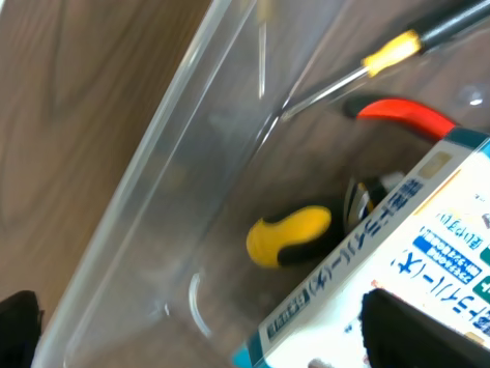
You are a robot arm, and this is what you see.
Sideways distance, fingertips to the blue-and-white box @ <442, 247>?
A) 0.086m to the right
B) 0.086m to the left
A
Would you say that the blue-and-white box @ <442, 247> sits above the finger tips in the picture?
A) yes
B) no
A
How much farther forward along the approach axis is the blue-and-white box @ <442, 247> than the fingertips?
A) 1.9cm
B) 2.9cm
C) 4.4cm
B
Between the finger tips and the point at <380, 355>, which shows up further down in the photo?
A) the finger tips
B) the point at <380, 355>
B
